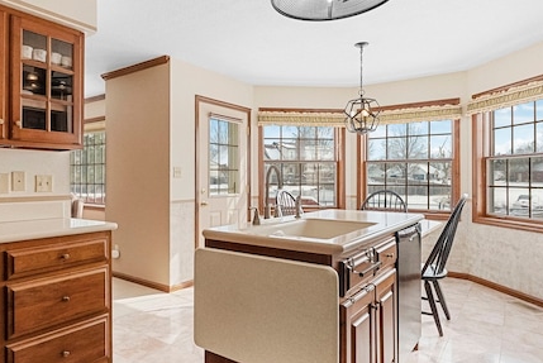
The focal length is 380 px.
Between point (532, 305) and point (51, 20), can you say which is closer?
point (51, 20)

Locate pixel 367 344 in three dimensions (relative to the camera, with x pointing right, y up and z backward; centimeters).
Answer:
(42, -74, -177)

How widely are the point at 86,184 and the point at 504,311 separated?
5.44 m

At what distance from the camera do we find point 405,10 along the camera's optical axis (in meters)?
3.07

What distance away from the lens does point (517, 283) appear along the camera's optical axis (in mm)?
4102

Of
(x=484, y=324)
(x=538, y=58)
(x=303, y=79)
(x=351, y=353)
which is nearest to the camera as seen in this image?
(x=351, y=353)

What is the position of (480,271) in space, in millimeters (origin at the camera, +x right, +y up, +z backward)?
(2337, -1017, -4578)

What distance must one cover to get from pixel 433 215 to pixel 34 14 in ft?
15.2

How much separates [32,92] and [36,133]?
24 centimetres

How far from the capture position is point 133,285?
4177 millimetres

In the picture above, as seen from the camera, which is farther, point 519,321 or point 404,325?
point 519,321

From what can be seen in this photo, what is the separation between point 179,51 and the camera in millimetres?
3833

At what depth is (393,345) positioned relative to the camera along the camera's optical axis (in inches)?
85.4

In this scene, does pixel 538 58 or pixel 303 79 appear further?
pixel 303 79

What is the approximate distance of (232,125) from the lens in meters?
4.94

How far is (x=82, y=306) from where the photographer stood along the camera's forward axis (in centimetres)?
205

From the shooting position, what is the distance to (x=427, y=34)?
3.60m

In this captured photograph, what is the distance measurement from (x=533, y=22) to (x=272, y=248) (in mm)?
3237

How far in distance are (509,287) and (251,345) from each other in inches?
142

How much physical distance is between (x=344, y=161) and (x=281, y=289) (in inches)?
160

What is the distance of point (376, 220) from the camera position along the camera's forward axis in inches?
96.7

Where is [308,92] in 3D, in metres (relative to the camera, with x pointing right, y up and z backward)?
(0.49, 1.24, -5.42)

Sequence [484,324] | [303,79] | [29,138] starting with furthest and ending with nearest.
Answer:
[303,79], [484,324], [29,138]
